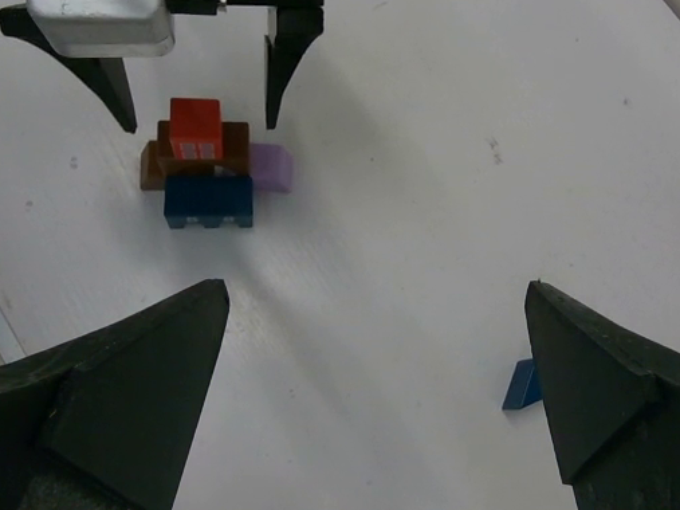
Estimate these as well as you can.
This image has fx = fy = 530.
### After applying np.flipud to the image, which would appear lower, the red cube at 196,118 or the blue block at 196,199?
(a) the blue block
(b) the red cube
(b)

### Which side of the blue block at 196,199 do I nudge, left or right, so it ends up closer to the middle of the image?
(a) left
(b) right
(a)

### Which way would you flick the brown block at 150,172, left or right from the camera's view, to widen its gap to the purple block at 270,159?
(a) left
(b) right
(a)

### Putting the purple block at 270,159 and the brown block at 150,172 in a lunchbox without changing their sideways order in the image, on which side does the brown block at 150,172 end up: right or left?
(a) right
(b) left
(b)

